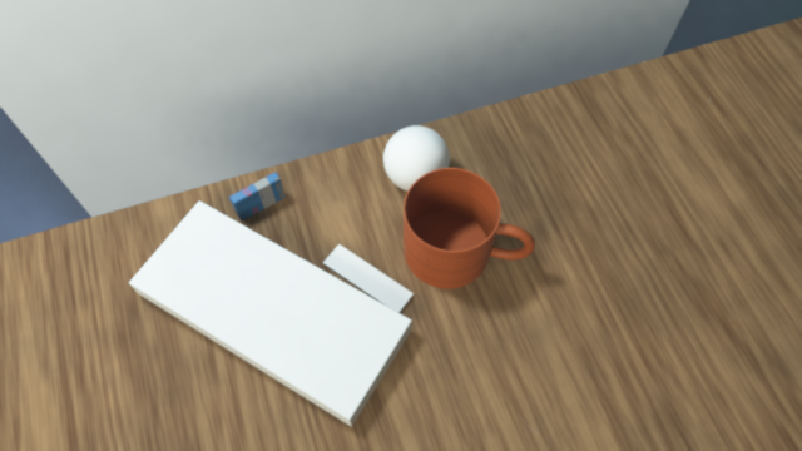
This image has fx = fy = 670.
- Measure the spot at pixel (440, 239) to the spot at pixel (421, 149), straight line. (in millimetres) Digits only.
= 92
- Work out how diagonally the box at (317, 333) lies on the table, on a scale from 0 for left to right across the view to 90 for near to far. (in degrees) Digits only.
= 31
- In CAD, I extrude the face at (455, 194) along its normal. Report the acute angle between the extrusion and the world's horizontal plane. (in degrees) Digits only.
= 1
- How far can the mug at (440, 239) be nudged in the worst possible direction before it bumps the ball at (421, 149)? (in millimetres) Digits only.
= 14
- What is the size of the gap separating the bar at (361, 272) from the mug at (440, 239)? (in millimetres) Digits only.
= 17
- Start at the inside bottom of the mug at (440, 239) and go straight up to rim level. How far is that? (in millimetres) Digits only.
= 77
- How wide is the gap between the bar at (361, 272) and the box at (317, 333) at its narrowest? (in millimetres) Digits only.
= 6
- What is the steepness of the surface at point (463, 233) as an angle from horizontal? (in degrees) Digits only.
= 0
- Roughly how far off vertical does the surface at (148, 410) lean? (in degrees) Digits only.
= 90
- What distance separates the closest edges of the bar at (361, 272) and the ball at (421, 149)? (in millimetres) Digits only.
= 82
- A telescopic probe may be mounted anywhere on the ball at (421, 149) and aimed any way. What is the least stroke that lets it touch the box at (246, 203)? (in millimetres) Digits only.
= 104
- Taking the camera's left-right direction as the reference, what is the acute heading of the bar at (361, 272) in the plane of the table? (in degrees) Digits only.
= 36
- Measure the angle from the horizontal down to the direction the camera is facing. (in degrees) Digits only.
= 61
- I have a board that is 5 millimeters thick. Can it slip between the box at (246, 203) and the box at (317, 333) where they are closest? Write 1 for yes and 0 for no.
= 1
